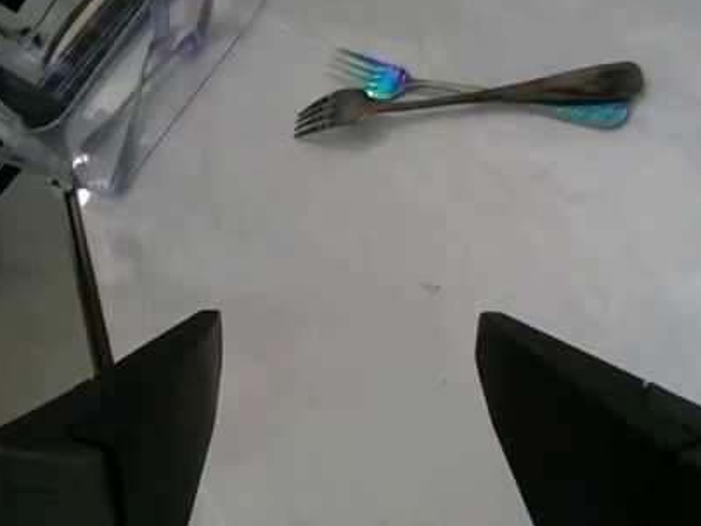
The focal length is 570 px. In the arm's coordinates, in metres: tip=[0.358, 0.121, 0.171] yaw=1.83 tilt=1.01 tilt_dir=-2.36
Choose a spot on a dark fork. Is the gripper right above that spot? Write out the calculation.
Dark fork: at (578, 87)
Spot straight below the gripper: (590, 435)
Error right in the image ≈ 0.032 m, after correcting for the viewing angle (in raw pixels, the point is left of the landing spot)
Error up in the image ≈ 0.155 m
Image right, in the arm's axes = (cos(yaw), sin(yaw)) = (cos(1.83), sin(1.83)) = (-0.256, 0.967)
Image up, in the arm's axes = (-sin(yaw), cos(yaw)) = (-0.967, -0.256)
Move = error right × image right + error up × image up = 0.032 × (-0.256, 0.967) + 0.155 × (-0.967, -0.256) = (-0.158, -0.009) m
New position = tip + move = (0.358, 0.121) + (-0.158, -0.009) = (0.200, 0.112) m
Length of the move = √((-0.158)² + (-0.009)²) = 0.158 m
Lined up (within 0.02 m)? 0.158 ≥ 0.02, so no
